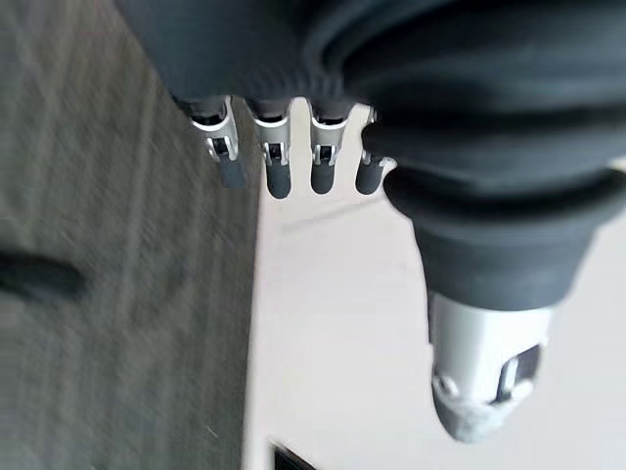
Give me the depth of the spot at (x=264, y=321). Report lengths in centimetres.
65.6
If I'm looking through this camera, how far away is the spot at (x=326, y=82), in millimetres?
66
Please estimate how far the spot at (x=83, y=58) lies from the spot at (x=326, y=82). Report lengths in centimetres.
73.6
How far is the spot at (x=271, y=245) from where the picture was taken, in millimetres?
680
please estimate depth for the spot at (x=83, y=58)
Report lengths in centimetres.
55.9
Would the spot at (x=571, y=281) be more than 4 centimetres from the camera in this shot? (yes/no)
Yes
